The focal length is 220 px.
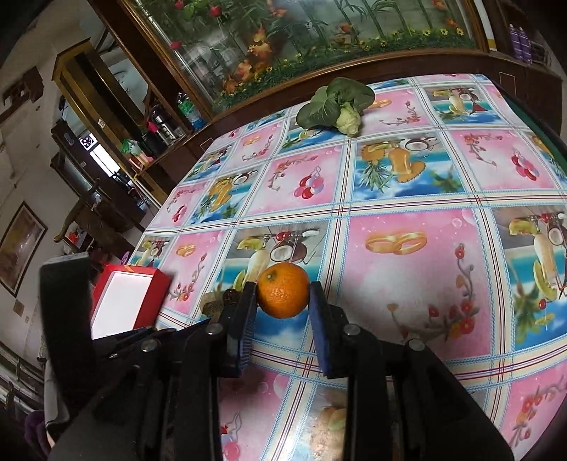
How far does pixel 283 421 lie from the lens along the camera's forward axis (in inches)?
4.47

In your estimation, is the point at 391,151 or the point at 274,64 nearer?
the point at 391,151

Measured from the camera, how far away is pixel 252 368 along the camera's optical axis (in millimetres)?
153

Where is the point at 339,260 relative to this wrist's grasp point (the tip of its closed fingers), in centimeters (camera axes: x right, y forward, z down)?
(4.9, 5.3, -1.4)

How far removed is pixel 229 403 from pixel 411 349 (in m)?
0.15

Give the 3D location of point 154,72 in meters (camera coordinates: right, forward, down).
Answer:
(-0.928, 1.067, -1.186)

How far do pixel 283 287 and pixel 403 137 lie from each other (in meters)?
0.27

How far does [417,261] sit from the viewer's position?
145mm

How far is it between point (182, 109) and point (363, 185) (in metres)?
1.48

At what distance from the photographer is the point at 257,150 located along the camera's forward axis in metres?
0.43

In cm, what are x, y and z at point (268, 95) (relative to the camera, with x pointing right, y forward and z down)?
(-7.1, 106.7, -79.0)

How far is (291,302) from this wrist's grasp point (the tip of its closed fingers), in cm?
2.1

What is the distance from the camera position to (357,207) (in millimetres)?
210

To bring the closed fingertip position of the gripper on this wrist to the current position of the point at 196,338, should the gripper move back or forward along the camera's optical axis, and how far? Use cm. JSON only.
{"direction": "back", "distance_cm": 5.9}

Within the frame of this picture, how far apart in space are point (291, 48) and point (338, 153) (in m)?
1.08

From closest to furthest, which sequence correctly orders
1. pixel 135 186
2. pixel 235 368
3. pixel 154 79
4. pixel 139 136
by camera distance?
pixel 235 368
pixel 154 79
pixel 139 136
pixel 135 186

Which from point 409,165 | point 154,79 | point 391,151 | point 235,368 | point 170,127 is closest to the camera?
point 235,368

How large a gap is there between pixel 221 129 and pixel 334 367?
155.3 centimetres

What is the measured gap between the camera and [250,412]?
0.13 m

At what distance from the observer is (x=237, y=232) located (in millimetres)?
277

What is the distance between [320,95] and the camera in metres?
0.32

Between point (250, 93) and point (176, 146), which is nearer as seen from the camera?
point (250, 93)

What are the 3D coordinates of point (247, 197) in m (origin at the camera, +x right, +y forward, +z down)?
(-0.050, 0.323, -0.054)

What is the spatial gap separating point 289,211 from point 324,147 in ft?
0.45

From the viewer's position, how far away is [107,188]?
2719 mm

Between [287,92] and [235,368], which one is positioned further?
[287,92]

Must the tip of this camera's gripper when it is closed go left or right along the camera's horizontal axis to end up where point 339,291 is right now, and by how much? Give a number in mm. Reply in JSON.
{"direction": "right", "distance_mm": 45}
